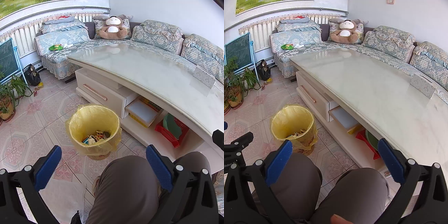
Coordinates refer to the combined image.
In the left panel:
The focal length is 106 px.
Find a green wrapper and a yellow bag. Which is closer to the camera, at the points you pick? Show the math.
Green wrapper: at (54, 47), depth ≈ 113.0 cm
Yellow bag: at (94, 127), depth ≈ 71.0 cm
Comparison: 71.0 < 113.0
Closer: yellow bag
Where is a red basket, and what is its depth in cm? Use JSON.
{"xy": [171, 131], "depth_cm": 56.1}
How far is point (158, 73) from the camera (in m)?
0.506
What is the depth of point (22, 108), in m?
1.063
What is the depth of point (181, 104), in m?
0.344
